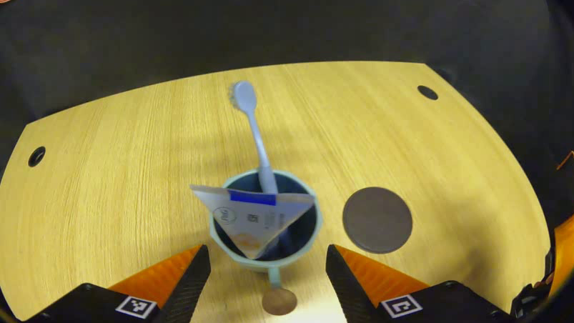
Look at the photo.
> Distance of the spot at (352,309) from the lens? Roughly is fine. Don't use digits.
ninety millimetres
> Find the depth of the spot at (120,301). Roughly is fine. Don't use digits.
fifty-nine millimetres
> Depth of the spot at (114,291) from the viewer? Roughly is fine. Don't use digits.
sixty-six millimetres
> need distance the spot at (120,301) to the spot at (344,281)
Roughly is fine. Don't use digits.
one hundred fourteen millimetres
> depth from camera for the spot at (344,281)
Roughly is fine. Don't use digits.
one hundred eleven millimetres
